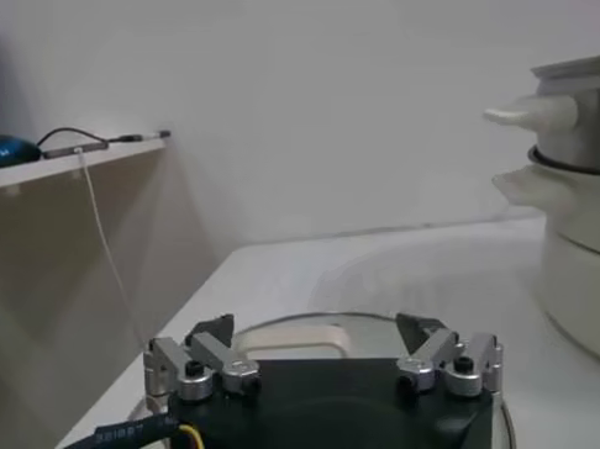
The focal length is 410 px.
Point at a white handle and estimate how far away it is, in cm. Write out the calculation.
Position in the image: (540, 114)
Edges: (484, 114), (577, 114)
Size in pixels = 577 - 484 = 93 px
True size ≈ 6.7 cm
Distance = focal length * true size / size in pixels = 410 * 6.7 / 93 = 29.5 cm
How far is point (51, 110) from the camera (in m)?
0.752
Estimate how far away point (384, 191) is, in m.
0.667
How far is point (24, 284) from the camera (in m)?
0.881
